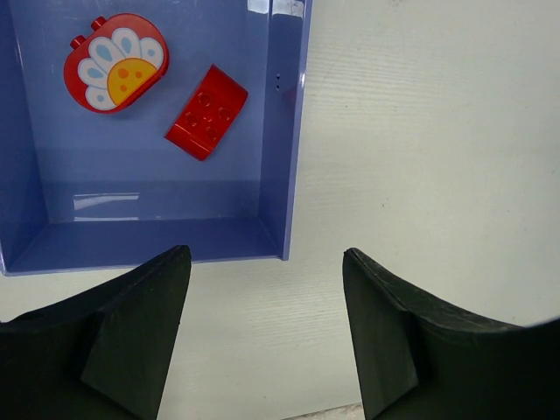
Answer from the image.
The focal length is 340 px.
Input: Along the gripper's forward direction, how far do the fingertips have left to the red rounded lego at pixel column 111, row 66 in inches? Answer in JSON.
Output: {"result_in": 4.2}
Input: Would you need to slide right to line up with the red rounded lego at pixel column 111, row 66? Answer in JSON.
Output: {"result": false}
